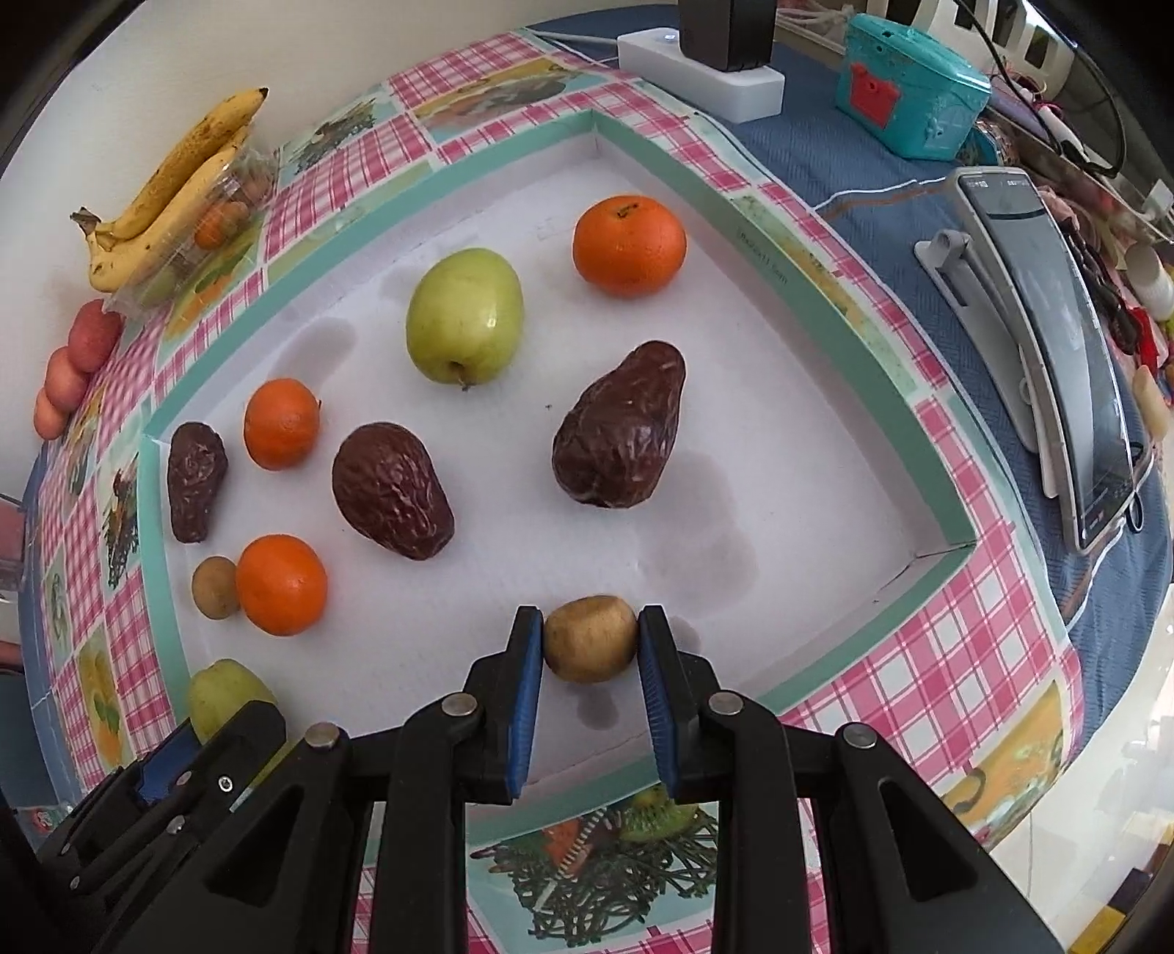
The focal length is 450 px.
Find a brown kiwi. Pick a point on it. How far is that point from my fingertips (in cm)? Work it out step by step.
Where the fingertips would meet: at (588, 628), depth ≈ 12.9 cm
Brown kiwi: at (591, 638), depth ≈ 11.1 cm
Forward = object depth - fingertip depth = 11.1 - 12.9 = -1.8 cm
Right of the fingertips ≈ 0.0 cm
Down from the fingertips ≈ -0.2 cm
Distance = √(forward² + right² + down²) = √((-1.8)² + 0.0² + (-0.2)²) = 1.8 cm
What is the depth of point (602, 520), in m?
0.138
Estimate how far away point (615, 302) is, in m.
0.153
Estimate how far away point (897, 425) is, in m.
0.110
